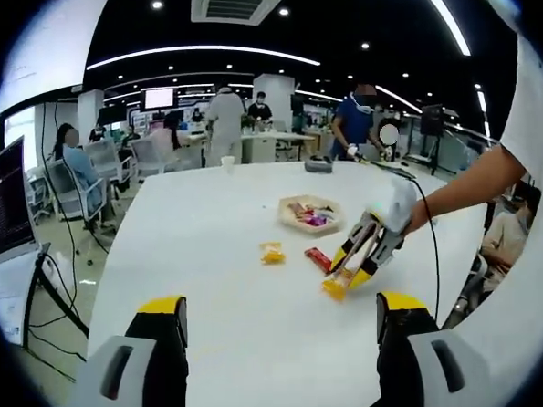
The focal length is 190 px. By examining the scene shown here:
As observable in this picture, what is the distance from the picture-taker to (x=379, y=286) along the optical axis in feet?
1.076

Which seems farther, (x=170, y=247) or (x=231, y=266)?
(x=170, y=247)

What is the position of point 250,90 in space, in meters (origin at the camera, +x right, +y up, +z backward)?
(-0.737, 3.811, -5.735)

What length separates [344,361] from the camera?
7.63 inches

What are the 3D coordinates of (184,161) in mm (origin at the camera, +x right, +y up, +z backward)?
(-1147, 561, -2335)

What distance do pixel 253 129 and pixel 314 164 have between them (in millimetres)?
2508

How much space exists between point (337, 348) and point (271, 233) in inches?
13.10

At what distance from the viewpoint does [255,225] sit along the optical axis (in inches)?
21.03

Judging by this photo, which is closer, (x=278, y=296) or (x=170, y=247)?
(x=278, y=296)

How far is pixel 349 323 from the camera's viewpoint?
0.258 meters

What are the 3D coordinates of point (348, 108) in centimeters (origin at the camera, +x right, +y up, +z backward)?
(69.6, 88.1, -152.5)

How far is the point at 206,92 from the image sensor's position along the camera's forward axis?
5415mm

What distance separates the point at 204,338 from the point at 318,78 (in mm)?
6710

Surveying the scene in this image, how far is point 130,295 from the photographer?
269 mm

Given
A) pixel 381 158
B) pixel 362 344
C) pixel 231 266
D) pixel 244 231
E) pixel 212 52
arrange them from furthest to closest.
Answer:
pixel 212 52, pixel 381 158, pixel 244 231, pixel 231 266, pixel 362 344

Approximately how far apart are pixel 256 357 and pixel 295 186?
0.707m

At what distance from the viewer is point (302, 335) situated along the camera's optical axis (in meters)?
0.244

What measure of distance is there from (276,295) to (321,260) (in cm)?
13.0

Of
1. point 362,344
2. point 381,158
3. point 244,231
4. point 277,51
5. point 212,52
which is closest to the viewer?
point 362,344

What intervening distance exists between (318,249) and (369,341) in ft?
0.837

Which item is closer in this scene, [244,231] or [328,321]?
[328,321]

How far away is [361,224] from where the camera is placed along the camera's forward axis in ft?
1.020

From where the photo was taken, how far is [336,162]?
1366 millimetres
